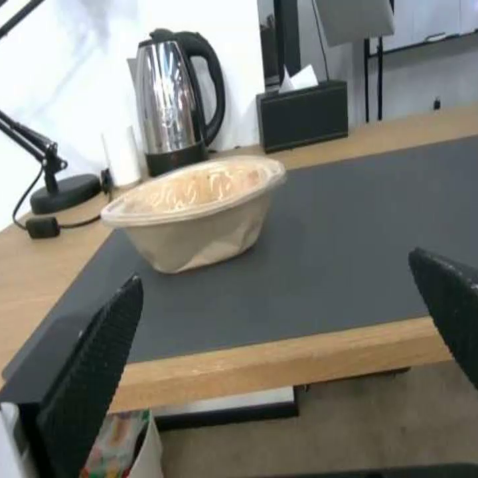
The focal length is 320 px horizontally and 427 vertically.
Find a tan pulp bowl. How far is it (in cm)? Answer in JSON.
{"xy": [195, 216], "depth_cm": 30.1}
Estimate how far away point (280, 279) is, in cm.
32.0
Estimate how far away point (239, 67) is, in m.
0.80
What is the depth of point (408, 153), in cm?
56.1
